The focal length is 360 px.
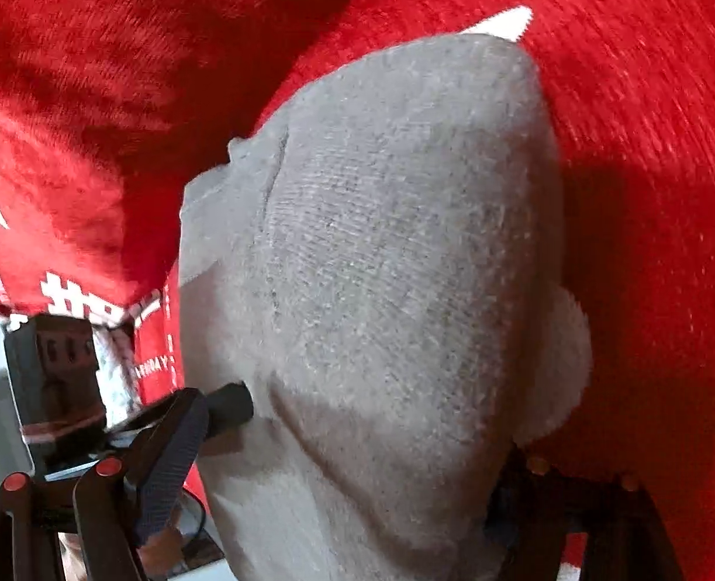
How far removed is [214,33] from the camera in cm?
13.8

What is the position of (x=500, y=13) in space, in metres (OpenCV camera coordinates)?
(0.053, -0.096, 0.091)

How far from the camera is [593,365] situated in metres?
0.086

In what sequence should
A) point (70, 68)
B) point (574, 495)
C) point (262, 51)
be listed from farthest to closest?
point (262, 51), point (70, 68), point (574, 495)

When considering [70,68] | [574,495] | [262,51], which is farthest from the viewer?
[262,51]

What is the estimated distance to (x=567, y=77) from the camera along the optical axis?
0.081 metres

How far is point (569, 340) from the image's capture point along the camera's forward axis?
0.271ft

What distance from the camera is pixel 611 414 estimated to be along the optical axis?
80 millimetres

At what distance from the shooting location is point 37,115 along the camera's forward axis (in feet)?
0.421

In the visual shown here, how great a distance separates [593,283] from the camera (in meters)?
0.085

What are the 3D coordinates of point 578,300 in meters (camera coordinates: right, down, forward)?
(0.063, 0.002, 0.089)

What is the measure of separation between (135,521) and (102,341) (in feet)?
3.229

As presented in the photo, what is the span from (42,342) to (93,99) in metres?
0.142

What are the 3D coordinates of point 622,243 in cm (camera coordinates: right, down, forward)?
(7.2, -1.3, 7.8)

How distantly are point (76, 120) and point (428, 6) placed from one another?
0.200 meters

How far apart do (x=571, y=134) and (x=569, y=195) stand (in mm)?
18

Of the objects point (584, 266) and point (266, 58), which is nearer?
point (584, 266)

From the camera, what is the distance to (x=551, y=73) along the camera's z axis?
8.4 cm

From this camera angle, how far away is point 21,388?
13.0 cm

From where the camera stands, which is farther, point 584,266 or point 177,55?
point 177,55

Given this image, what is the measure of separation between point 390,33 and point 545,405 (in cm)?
15.6

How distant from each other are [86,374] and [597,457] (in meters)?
0.270
